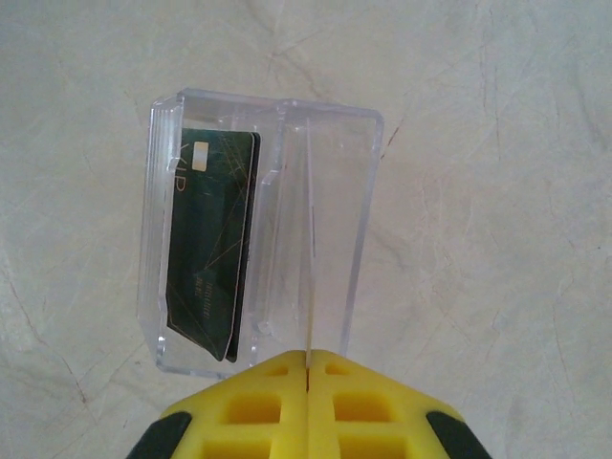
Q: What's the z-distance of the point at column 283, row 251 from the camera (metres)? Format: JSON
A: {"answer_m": 0.179}
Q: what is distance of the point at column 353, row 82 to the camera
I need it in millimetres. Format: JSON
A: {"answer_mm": 178}
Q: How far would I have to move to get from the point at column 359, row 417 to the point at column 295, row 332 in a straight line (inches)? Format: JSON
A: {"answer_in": 4.7}
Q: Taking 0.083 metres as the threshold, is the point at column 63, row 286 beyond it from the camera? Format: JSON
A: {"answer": true}
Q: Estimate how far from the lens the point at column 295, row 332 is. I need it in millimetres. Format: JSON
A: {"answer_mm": 189}
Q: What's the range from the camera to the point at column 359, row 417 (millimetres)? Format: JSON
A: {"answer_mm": 72}
